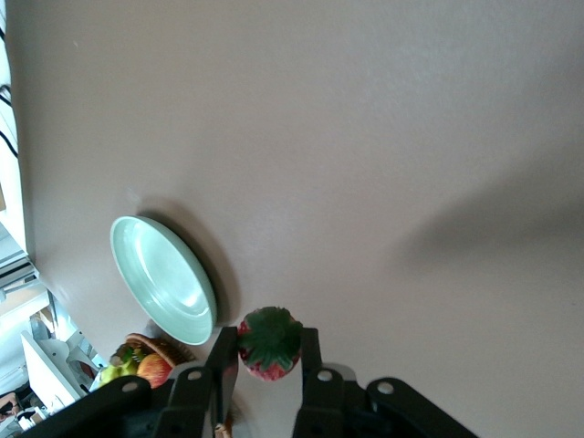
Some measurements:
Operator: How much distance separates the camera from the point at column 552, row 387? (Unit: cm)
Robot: 23.2 cm
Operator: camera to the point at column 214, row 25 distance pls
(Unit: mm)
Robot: 270 mm
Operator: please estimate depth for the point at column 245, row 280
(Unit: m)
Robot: 0.394 m
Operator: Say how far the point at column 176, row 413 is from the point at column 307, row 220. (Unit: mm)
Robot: 217 mm
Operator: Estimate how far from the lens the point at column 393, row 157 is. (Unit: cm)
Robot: 23.1 cm
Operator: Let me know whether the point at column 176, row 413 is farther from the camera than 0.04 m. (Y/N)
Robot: Y
